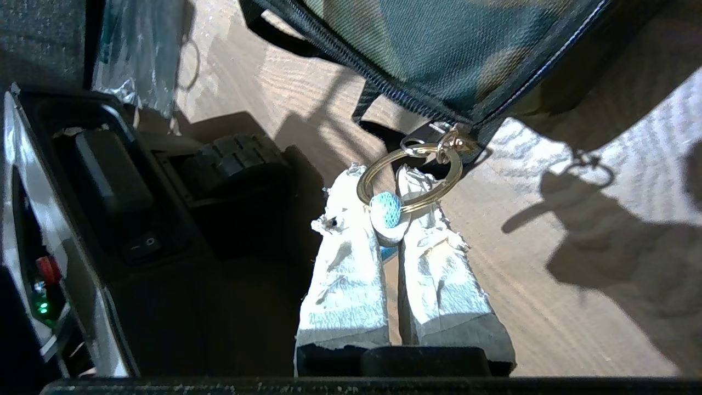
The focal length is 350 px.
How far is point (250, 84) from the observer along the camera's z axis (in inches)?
19.58

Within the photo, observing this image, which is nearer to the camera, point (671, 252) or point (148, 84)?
point (671, 252)

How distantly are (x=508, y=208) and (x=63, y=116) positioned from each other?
0.416 metres

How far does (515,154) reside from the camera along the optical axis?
28.7 cm

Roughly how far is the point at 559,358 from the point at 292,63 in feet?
1.364

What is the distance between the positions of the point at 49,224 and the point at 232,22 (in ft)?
1.160

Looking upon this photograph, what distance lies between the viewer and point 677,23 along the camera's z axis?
21.3 centimetres

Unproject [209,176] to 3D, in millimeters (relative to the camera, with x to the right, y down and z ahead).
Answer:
(-150, -24, 370)

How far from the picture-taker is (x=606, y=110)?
0.242 metres

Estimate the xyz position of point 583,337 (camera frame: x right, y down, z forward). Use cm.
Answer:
(18.5, 11.1, 28.0)

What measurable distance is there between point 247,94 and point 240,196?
19.6 centimetres

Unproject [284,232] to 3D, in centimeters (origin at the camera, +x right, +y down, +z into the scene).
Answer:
(-9.2, 4.5, 47.9)

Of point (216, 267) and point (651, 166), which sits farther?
point (216, 267)

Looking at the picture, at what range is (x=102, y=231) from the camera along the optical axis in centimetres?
26.2

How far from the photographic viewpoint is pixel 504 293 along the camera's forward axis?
0.315 metres

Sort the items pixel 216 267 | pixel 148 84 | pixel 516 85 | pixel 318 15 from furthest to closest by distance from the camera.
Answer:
pixel 148 84 → pixel 216 267 → pixel 318 15 → pixel 516 85

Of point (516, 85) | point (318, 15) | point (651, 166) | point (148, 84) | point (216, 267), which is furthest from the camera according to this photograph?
point (148, 84)

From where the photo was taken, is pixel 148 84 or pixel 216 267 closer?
pixel 216 267

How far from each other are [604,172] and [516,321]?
0.481 ft

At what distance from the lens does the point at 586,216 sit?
26.2 cm

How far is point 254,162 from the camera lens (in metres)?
0.387

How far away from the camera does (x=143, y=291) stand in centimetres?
24.9

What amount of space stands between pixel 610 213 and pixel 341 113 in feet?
0.881
